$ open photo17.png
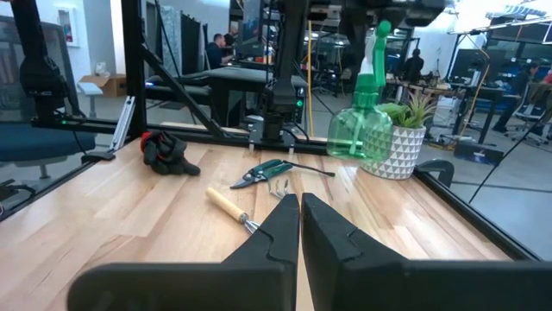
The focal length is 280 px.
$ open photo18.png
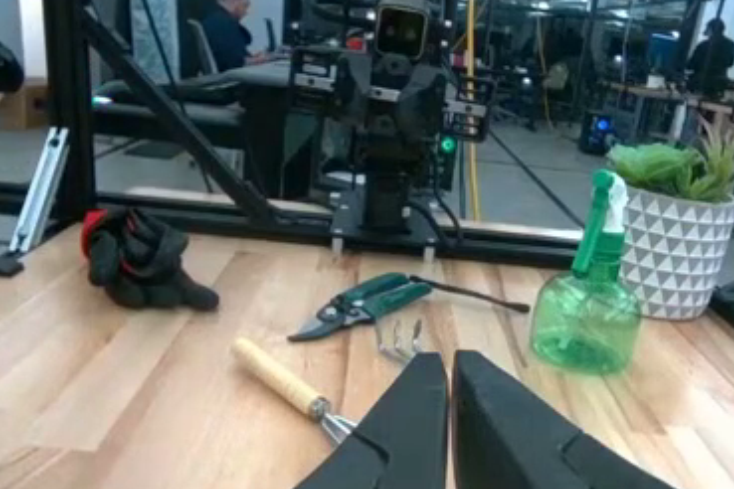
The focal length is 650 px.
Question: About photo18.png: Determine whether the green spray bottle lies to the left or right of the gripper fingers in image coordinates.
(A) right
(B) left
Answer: (A)

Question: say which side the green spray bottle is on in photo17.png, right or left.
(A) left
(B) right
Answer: (B)

